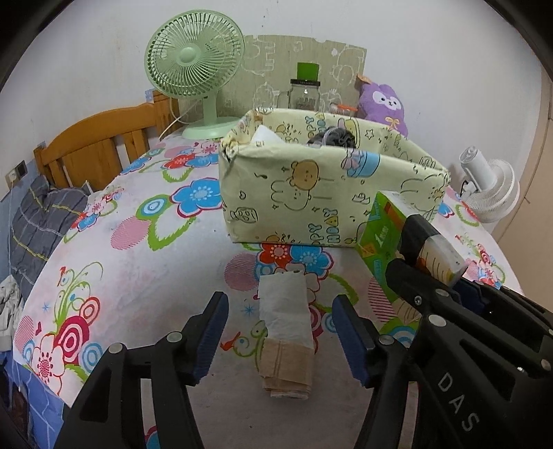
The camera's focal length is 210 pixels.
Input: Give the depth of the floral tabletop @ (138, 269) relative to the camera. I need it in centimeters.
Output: Approximately 17.1 cm.
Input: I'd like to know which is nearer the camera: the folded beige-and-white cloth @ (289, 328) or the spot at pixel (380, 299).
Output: That's the folded beige-and-white cloth @ (289, 328).
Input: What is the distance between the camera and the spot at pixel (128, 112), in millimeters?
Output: Looks like 470 mm.
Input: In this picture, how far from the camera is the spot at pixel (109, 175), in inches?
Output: Looks like 24.8 in.
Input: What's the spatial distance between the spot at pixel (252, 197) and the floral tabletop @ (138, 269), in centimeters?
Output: I get 13.1 cm.
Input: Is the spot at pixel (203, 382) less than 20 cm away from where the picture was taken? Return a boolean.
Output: True
